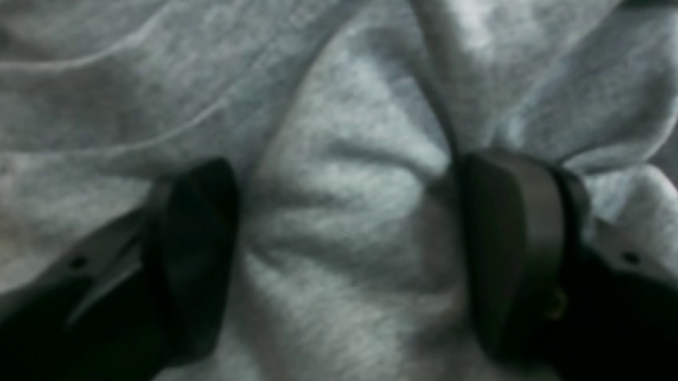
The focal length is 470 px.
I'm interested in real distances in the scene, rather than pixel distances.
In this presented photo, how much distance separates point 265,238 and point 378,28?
5.3 cm

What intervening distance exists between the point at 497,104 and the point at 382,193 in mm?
31

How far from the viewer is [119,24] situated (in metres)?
0.11

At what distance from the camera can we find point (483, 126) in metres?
0.10

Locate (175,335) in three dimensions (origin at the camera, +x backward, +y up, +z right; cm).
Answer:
(-8.7, -2.7, -3.0)

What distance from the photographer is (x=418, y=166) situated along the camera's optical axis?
0.334ft

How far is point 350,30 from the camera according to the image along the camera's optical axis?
106 mm

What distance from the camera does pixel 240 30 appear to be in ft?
0.35

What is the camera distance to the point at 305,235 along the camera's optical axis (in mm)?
100

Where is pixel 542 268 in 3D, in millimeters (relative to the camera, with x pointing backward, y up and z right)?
(-75, -13, 33)

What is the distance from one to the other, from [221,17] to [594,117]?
8.5 cm

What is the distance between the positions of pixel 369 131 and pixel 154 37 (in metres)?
0.05

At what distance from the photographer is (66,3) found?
0.11 m

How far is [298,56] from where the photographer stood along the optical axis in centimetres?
10.9

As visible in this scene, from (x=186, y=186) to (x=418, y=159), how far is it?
0.156ft

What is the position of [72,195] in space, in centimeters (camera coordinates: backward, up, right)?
(-10.9, -0.1, -6.0)

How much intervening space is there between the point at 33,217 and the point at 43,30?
0.138 feet

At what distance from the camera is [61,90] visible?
0.355 feet
